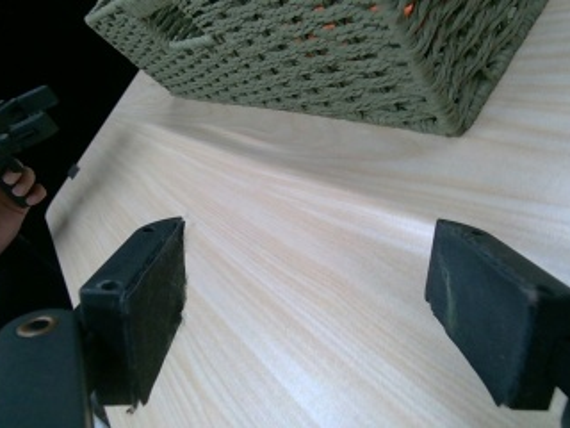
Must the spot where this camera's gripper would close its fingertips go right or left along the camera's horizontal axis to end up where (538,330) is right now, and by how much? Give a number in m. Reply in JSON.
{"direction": "right", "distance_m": 0.039}

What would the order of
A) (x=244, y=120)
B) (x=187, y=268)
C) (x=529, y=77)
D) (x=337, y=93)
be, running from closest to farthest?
1. (x=529, y=77)
2. (x=337, y=93)
3. (x=187, y=268)
4. (x=244, y=120)

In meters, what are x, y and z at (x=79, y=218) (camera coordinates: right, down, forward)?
(-0.271, 0.006, 0.497)

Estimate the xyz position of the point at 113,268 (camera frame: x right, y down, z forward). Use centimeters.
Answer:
(-3.3, 1.0, 7.3)

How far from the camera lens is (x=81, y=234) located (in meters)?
0.47

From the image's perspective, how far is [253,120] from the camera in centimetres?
31.4

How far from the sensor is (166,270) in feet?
0.28

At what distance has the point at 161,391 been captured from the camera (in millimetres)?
236

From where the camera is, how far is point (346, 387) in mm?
162

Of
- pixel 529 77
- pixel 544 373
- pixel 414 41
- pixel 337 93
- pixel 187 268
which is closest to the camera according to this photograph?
pixel 544 373

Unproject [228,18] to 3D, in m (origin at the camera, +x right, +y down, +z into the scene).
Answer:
(-0.031, -0.107, 0.210)

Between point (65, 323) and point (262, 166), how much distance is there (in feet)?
0.72

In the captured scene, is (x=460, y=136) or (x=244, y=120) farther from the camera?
(x=244, y=120)

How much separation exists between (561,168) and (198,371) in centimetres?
20.2

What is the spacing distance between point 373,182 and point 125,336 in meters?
0.16

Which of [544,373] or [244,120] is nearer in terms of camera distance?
[544,373]

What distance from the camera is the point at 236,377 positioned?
203 mm

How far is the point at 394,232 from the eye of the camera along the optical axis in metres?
0.18

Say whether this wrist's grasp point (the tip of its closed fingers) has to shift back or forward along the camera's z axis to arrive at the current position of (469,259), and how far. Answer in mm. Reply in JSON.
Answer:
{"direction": "back", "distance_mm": 29}

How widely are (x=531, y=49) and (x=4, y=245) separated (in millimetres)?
572

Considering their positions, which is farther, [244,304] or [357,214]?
[244,304]

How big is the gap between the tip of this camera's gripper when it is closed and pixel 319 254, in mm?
94

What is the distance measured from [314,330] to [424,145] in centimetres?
10.5

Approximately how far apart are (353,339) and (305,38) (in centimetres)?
14.0

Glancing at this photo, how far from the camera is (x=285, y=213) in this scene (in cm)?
23.7

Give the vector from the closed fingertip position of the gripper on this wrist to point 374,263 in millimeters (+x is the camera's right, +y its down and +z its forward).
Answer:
(37, 16, 68)

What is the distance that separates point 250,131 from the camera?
31.0 centimetres
